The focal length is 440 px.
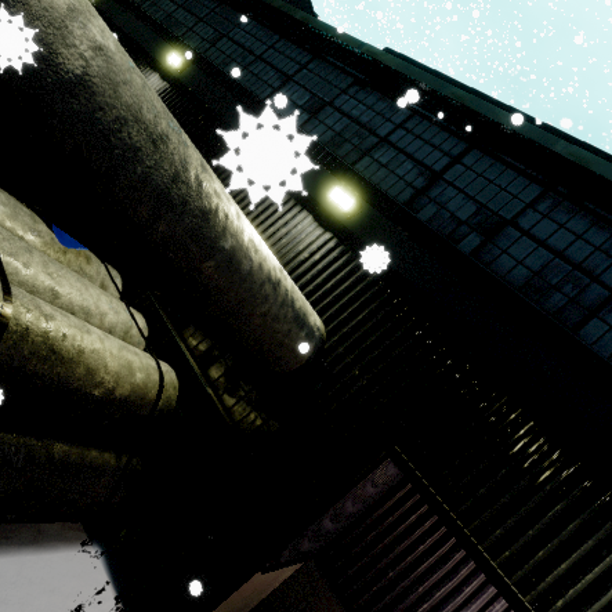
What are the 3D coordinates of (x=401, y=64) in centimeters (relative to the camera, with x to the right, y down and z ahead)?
(157, -406, 723)

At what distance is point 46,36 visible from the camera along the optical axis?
1.79 meters

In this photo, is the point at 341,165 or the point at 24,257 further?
the point at 341,165

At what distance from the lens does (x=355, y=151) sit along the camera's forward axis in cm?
716

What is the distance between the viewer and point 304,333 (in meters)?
5.13

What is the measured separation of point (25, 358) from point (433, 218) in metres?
5.20

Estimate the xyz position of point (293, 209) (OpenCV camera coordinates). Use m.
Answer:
(-0.21, -1.55, 6.89)

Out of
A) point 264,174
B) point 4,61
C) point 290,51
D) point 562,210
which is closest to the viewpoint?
point 264,174

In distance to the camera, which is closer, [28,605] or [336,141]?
[28,605]

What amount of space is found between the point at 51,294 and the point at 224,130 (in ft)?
15.7

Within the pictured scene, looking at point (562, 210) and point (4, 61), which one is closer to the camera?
point (4, 61)

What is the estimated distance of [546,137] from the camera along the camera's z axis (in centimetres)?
591

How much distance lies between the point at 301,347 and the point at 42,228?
12.8 ft

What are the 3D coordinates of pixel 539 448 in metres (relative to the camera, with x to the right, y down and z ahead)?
(2.35, 1.41, 4.74)

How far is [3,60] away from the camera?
1.43 meters

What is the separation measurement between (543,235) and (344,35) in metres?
5.23

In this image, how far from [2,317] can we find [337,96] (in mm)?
6549

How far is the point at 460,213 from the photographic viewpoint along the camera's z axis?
20.3 feet

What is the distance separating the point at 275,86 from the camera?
8419 millimetres

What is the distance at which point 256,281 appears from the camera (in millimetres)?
3881

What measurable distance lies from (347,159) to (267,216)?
162 cm

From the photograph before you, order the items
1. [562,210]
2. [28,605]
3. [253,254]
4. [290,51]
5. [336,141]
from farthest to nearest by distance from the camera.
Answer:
[290,51] → [336,141] → [562,210] → [28,605] → [253,254]

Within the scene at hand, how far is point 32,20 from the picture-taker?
172cm
